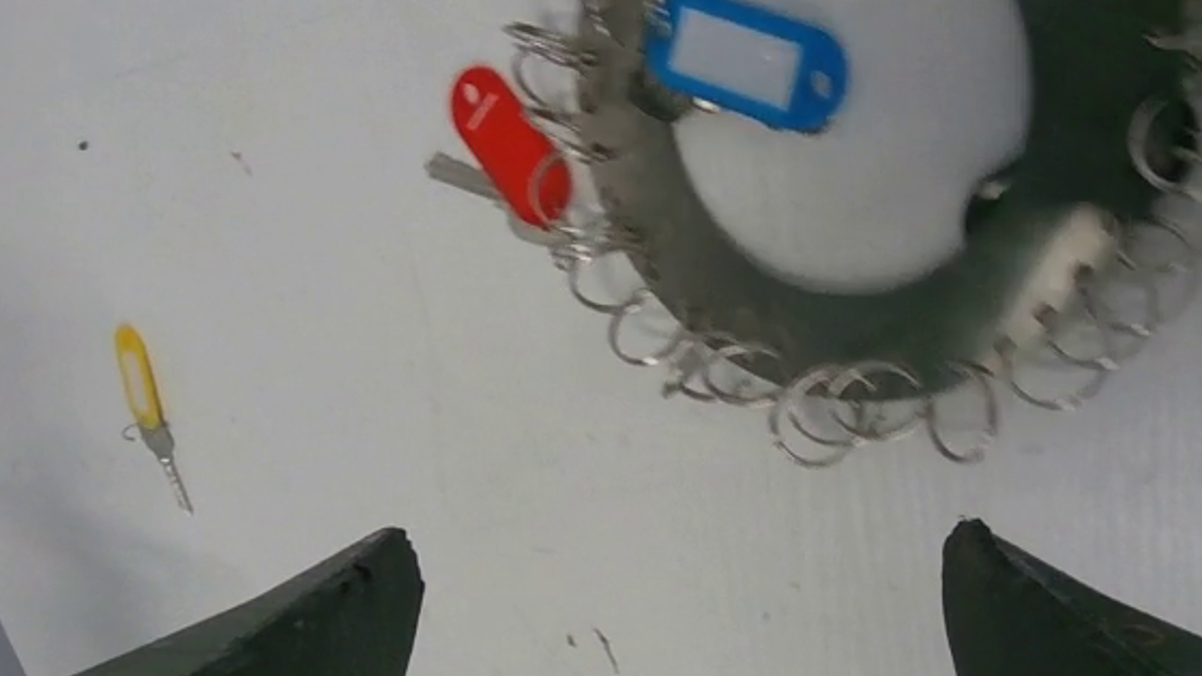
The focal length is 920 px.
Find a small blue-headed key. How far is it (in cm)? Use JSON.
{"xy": [739, 54], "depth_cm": 20.5}
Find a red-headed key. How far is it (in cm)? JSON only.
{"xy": [516, 155], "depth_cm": 25.9}
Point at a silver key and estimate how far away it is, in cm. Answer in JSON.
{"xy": [447, 168], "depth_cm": 27.4}
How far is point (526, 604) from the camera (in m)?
0.333
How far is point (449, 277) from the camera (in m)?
0.292
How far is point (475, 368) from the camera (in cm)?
30.2
